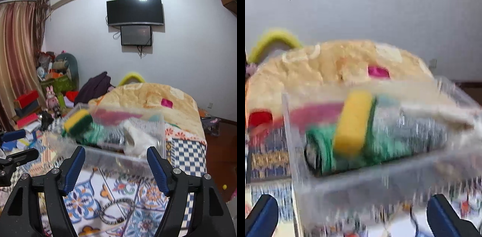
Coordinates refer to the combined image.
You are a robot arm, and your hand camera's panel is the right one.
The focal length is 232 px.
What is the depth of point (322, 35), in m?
1.49
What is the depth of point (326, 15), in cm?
140.6
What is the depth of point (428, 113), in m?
0.28
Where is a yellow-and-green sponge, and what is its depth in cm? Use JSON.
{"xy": [354, 123], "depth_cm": 20.2}
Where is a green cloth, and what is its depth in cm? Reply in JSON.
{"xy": [323, 138], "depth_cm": 21.5}
